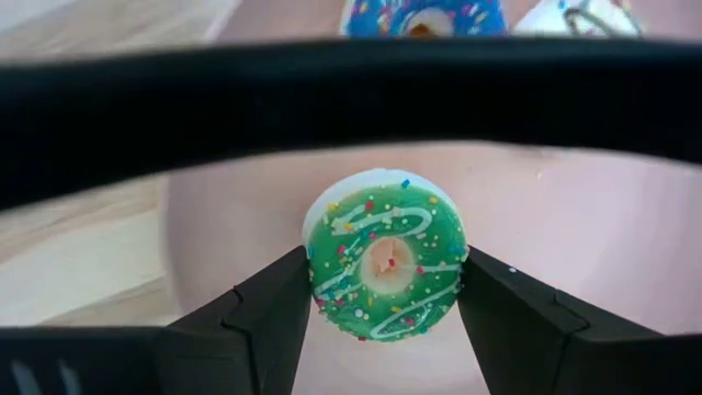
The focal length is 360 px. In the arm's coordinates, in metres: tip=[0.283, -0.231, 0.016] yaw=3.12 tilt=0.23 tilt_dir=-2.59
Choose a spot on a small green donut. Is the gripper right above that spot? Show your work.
Small green donut: at (384, 267)
Spot straight below the gripper: (386, 263)
Error right in the image ≈ -0.003 m
Error up in the image ≈ 0.003 m
Image right, in the arm's axes = (cos(yaw), sin(yaw)) = (cos(3.12), sin(3.12)) = (-1.000, 0.022)
Image up, in the arm's axes = (-sin(yaw), cos(yaw)) = (-0.022, -1.000)
Move = error right · image right + error up · image up = -0.003 · (-1.000, 0.022) + 0.003 · (-0.022, -1.000) = (0.003, -0.003) m
Goal = tip + move = (0.283, -0.231) + (0.003, -0.003) = (0.286, -0.234) m
Length of the move = √(0.003² + (-0.003)²) = 0.004 m
Lined up (within 0.02 m)? 0.004 < 0.02, so yes
